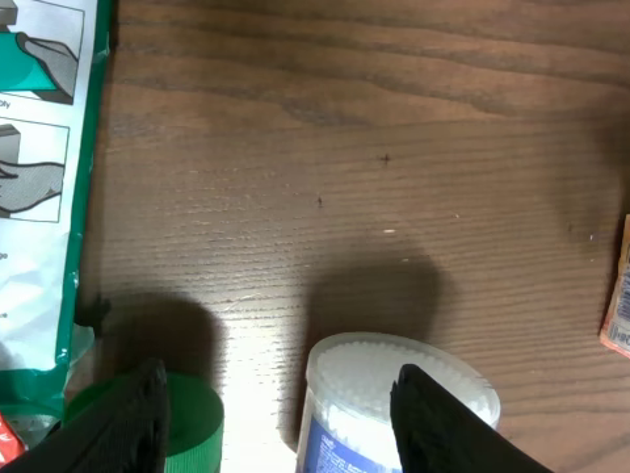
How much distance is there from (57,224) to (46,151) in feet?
0.09

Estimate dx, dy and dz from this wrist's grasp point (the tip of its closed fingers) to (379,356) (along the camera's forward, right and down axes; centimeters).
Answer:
(10.2, 3.7, 2.1)

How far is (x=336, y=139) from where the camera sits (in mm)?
202

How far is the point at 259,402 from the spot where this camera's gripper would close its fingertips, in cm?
13.8

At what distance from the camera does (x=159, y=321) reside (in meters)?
0.20

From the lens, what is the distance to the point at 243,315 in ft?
0.69

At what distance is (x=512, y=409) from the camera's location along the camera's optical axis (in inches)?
9.85

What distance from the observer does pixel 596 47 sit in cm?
21.7

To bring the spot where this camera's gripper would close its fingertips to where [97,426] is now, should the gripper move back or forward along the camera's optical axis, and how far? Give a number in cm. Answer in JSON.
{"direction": "back", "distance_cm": 3.2}

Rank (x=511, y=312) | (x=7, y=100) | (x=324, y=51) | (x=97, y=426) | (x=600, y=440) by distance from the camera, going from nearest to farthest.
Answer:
(x=97, y=426)
(x=7, y=100)
(x=324, y=51)
(x=511, y=312)
(x=600, y=440)

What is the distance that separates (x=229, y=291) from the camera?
20.6 centimetres

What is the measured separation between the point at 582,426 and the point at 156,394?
0.27m

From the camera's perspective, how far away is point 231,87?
189 mm

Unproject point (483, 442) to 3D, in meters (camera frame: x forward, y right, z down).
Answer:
(0.063, 0.024, 0.030)

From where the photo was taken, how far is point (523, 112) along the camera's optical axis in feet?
0.71

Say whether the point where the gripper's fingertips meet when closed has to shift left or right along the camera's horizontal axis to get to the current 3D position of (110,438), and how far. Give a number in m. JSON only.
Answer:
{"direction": "left", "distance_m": 0.024}

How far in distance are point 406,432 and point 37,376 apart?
0.15 m

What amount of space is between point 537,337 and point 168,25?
245 millimetres

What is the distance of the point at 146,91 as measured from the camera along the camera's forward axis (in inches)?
7.19

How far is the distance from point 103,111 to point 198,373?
13.3 centimetres

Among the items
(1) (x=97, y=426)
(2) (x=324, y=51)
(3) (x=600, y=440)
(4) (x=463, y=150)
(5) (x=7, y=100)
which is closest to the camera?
(1) (x=97, y=426)

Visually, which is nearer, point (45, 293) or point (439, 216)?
point (45, 293)

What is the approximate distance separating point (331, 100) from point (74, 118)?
4.34 inches

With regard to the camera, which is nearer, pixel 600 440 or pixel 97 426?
pixel 97 426

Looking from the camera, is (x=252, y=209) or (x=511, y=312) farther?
(x=511, y=312)

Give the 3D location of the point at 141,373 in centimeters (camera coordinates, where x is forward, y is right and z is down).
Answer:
(8.2, -3.4, 2.7)

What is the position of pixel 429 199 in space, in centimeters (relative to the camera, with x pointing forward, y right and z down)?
(21.6, 5.7, -1.9)
